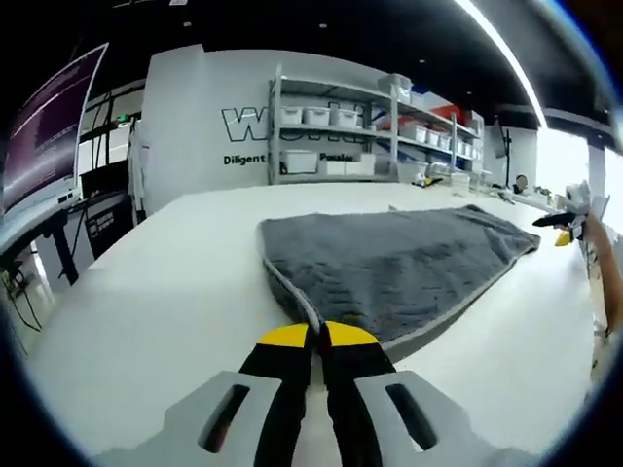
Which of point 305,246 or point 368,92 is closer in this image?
point 305,246

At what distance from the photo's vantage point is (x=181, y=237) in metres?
0.333

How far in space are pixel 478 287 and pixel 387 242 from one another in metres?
0.151

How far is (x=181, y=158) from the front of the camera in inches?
80.36

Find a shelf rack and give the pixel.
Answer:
[337,131]

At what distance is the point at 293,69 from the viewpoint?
2.208 meters

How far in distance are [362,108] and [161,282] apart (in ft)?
11.167

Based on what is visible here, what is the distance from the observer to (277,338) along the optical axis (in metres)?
0.093

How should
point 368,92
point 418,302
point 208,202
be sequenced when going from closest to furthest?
point 418,302 < point 208,202 < point 368,92

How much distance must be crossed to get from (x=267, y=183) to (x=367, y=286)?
2.616 m

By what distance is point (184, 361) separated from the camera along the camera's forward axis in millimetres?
107

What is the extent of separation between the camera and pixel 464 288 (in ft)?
0.587

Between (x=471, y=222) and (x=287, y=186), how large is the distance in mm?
785

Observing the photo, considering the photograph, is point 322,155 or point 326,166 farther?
point 322,155

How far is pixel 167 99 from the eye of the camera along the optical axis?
1.663 metres

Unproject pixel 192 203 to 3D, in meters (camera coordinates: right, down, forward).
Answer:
(-0.437, -0.105, 0.636)

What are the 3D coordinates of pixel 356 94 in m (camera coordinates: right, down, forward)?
(0.554, -1.864, 2.293)

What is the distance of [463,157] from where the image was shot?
3.120 m
